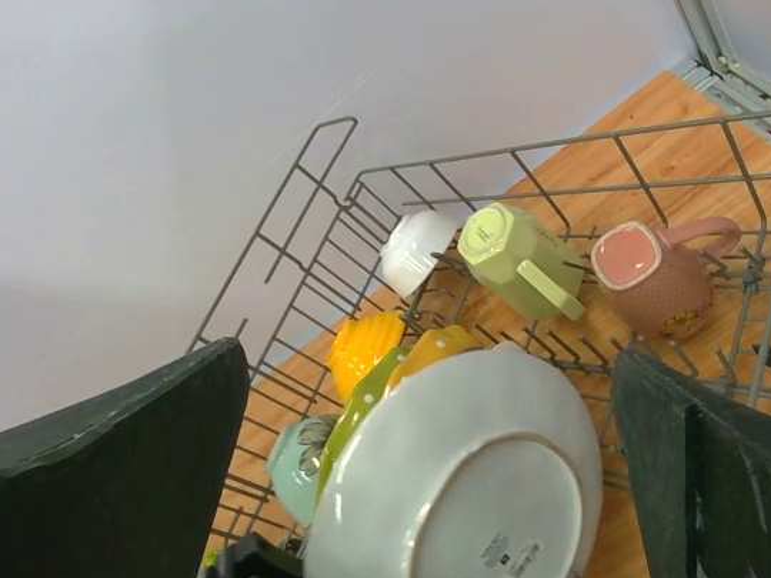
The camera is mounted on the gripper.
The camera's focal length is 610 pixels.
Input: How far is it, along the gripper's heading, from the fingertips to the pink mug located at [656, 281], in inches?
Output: approximately 7.9 inches
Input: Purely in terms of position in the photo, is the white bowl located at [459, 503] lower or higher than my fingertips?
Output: lower
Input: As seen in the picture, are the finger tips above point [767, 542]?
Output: yes
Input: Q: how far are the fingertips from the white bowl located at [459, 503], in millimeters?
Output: approximately 199 millimeters
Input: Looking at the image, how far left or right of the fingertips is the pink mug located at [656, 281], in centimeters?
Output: 15.4 centimeters right
